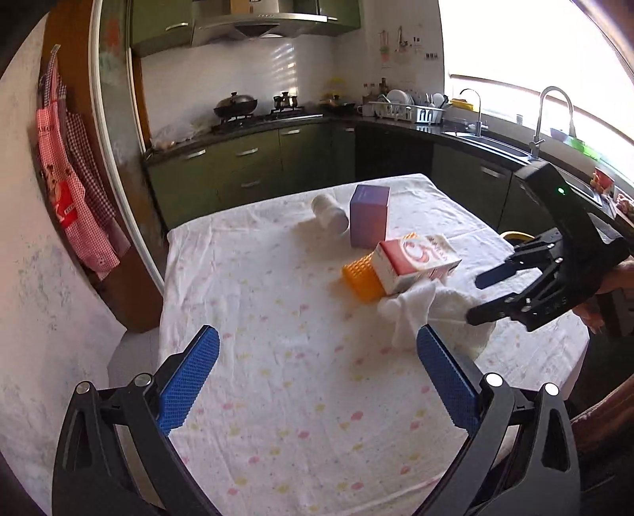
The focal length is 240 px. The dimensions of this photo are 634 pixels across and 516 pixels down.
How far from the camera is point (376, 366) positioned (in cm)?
22.1

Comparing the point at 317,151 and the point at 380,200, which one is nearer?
the point at 380,200

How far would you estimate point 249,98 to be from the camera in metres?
1.373

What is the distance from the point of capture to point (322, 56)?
163.1 centimetres

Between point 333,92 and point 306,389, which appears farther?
point 333,92

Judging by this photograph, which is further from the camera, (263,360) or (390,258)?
(390,258)

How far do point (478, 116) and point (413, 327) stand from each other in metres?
1.517

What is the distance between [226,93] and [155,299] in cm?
158.5

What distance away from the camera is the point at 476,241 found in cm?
37.1

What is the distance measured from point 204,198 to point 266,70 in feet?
3.958

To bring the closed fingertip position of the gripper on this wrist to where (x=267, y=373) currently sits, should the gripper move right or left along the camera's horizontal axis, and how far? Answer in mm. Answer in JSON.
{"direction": "left", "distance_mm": 47}

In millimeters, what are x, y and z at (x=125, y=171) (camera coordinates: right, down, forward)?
(-864, -411, 809)

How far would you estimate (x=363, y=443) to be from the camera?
0.526 ft

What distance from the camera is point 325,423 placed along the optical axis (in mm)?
179

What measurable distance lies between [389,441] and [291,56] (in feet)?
7.715

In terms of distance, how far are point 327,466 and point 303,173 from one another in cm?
171.0

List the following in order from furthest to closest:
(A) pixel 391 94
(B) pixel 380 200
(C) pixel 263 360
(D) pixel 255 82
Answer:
(D) pixel 255 82 > (A) pixel 391 94 > (B) pixel 380 200 > (C) pixel 263 360

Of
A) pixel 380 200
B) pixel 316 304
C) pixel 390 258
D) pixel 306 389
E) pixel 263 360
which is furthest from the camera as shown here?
pixel 380 200

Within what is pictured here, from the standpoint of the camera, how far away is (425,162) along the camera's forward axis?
3.318 feet

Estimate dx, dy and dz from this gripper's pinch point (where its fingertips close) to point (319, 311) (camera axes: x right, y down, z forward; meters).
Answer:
(0.005, 0.023, 0.151)

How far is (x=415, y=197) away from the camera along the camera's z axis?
1.688 ft

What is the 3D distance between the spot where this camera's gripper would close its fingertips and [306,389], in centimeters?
11.4

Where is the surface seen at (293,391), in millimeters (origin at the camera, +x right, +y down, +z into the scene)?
(-20, 121, 205)

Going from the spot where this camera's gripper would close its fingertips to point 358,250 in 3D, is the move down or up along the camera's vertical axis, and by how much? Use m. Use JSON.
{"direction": "up", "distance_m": 0.052}

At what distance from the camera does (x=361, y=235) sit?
0.358 metres

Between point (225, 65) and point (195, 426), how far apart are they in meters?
2.132

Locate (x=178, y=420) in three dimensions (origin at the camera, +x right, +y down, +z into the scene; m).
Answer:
(-0.050, 0.058, 0.065)
